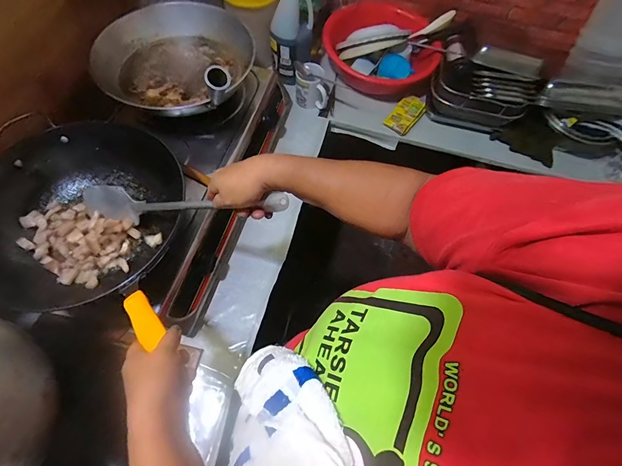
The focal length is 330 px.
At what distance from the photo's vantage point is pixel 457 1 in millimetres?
1082

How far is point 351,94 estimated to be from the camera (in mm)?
1028

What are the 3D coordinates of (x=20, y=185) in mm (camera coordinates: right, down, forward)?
(-554, -91, 635)

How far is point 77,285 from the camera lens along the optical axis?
579 millimetres

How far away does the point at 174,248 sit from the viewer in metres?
0.69

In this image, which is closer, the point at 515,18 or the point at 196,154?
the point at 196,154

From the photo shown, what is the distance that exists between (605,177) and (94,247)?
4.315 ft

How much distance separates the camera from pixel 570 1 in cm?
106.5

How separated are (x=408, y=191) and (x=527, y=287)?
20.5 centimetres

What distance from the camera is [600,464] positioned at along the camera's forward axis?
0.14 metres

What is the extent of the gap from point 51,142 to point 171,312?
40.2cm

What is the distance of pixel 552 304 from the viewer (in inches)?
6.90

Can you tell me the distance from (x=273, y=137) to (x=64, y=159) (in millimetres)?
490

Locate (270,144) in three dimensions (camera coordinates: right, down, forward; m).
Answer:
(-0.114, -0.251, 0.940)

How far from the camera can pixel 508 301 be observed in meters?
0.19

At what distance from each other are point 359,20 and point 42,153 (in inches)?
38.36

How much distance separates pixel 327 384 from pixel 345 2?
4.148 feet

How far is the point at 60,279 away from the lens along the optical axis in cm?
58.5

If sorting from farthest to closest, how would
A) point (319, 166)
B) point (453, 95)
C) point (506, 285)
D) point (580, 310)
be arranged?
point (453, 95) → point (319, 166) → point (506, 285) → point (580, 310)

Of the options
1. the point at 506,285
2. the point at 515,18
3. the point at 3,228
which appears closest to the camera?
the point at 506,285

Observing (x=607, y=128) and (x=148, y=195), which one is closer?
(x=148, y=195)

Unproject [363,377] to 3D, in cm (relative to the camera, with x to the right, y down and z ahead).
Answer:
(3.6, 9.7, 22.4)
